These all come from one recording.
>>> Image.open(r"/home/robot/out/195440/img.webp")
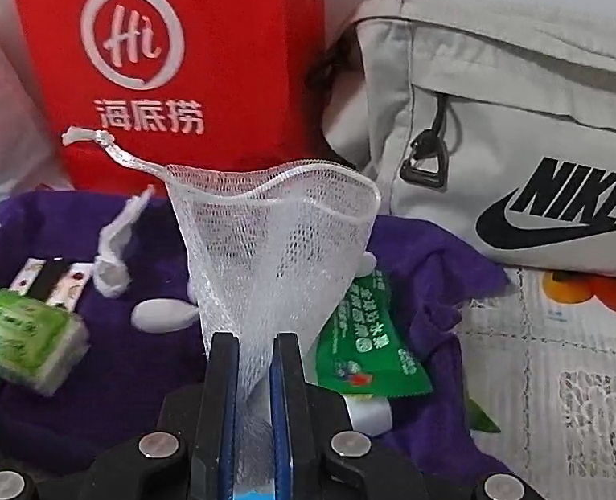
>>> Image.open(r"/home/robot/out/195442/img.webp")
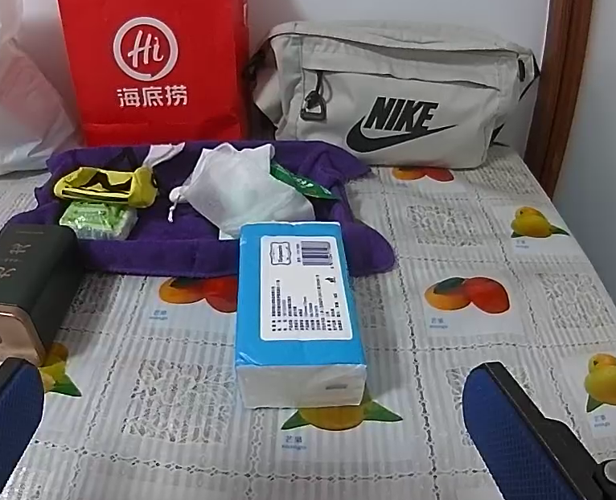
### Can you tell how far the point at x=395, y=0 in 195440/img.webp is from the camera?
Around 11.4 in

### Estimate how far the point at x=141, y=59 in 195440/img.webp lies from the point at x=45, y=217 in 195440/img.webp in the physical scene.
Around 6.1 in

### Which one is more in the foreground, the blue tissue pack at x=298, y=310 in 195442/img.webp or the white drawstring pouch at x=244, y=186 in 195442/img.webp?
The blue tissue pack

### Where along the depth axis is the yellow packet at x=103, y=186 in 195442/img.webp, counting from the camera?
Around 20.2 in

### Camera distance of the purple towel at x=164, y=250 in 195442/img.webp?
Around 17.4 in

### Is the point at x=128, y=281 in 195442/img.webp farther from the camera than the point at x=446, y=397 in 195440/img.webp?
Yes

